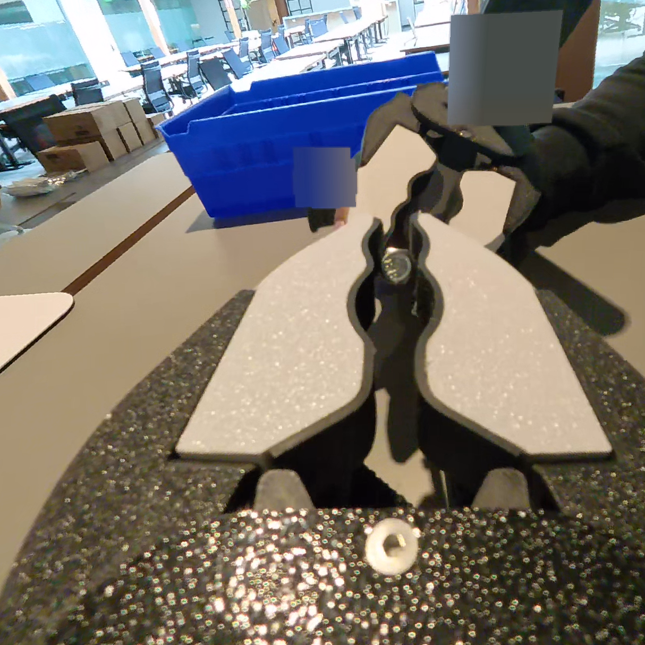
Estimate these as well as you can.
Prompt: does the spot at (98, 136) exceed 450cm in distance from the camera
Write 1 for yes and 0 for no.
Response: 0

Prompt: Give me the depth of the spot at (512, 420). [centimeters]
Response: 6.8cm

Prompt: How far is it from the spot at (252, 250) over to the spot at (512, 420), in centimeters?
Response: 34.8cm

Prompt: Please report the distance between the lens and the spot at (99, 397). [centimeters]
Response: 29.0cm

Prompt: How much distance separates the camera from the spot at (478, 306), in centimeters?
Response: 8.9cm

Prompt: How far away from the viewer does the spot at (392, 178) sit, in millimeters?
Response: 181mm

